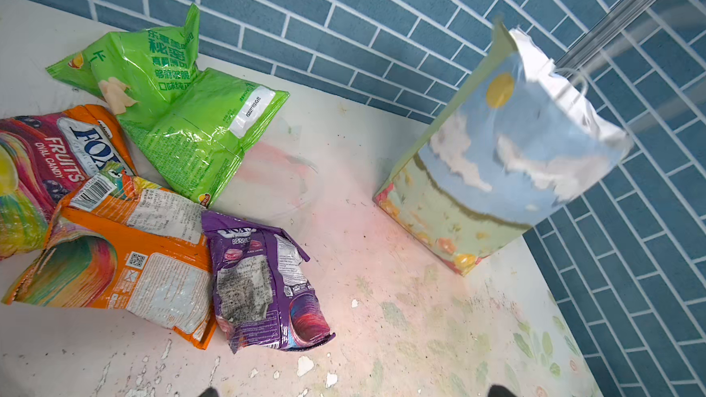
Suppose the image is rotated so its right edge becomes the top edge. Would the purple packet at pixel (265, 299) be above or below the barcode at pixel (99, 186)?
Above.
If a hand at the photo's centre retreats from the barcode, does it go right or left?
Right.
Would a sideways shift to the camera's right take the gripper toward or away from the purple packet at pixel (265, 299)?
Away from.
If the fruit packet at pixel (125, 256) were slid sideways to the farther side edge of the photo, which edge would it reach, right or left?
Right.
